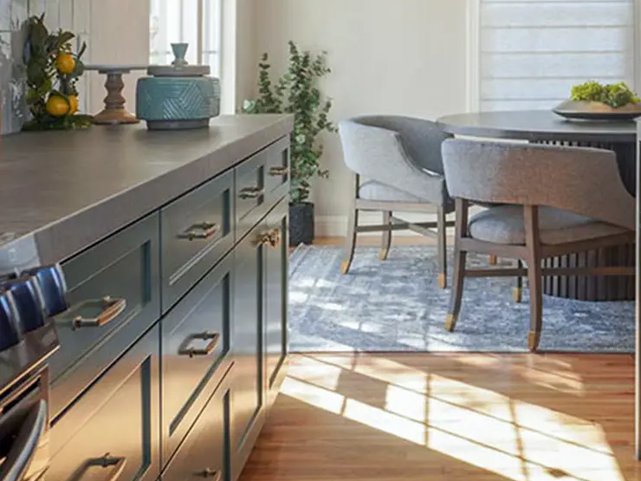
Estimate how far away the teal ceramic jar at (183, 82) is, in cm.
235.2
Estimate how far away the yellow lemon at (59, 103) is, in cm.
236.7
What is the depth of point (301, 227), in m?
5.527
